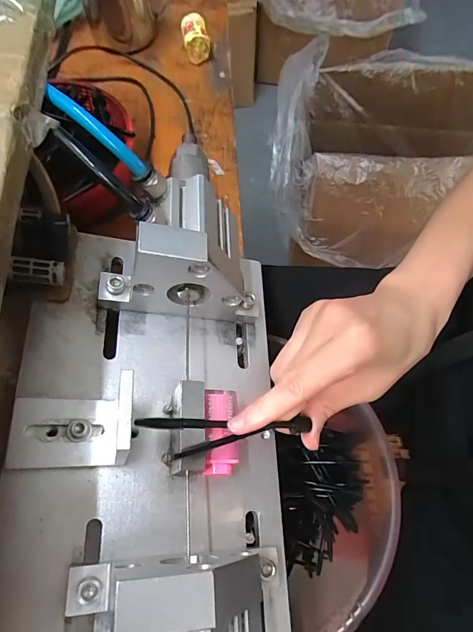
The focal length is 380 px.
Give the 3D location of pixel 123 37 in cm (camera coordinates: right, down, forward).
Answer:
(-12.1, -29.4, 43.6)

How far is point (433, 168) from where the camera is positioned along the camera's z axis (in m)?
0.740

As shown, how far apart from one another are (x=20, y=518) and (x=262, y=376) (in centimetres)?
16.2

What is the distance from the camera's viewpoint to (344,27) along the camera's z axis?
1232mm

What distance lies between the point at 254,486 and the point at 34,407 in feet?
0.448

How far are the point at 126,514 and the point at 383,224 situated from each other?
0.754 m

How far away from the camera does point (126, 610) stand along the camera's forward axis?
0.422ft

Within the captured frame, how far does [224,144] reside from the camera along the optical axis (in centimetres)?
38.3

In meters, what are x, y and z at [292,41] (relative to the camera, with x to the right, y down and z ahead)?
(0.197, -0.960, 1.449)

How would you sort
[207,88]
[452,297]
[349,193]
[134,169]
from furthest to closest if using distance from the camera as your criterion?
[349,193], [207,88], [452,297], [134,169]

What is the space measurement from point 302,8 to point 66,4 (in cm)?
111.0

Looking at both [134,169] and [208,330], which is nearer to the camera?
[134,169]

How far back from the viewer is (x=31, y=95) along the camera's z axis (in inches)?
7.86

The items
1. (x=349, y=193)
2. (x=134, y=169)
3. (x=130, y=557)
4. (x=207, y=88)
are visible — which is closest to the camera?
(x=130, y=557)

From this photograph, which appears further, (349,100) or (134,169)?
(349,100)

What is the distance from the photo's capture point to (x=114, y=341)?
0.243 meters

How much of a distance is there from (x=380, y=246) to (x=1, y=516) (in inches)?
32.77

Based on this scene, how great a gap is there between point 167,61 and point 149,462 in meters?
0.413

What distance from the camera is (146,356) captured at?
0.804ft

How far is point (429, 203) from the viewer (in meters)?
0.757

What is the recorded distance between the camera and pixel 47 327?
0.773 ft

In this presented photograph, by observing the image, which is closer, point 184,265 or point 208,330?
point 184,265

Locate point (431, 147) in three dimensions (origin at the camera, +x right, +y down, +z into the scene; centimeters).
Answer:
(51.7, -43.9, 106.4)
